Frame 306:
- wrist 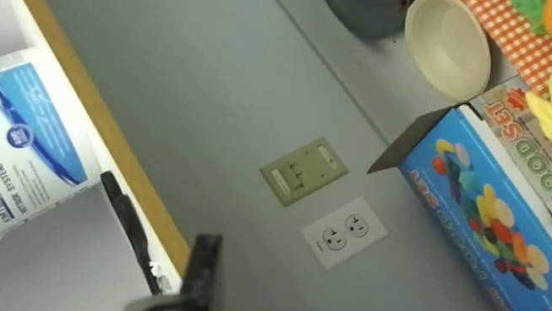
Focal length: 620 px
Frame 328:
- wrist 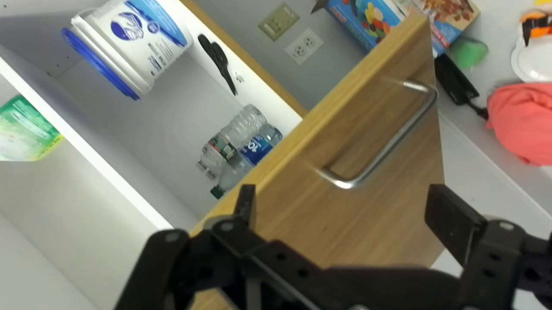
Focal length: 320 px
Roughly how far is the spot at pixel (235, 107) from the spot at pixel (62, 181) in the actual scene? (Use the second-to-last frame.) About 0.383 metres.
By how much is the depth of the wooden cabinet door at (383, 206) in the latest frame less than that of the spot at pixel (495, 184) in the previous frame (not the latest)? 0.323 metres.
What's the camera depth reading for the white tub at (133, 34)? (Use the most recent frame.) About 0.624 metres.
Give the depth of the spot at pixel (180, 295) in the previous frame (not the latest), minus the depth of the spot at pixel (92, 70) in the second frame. -0.733 metres.
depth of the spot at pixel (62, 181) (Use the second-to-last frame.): About 0.630 metres.
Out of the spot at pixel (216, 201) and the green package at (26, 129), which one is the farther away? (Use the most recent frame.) The spot at pixel (216, 201).
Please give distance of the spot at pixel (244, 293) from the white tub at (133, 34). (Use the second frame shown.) About 0.651 metres.
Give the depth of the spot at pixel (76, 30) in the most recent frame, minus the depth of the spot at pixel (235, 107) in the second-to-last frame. -0.357 metres.
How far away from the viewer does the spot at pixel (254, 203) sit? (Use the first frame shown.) About 0.894 metres.
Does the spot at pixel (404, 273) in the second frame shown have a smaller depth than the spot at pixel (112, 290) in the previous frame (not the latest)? Yes.
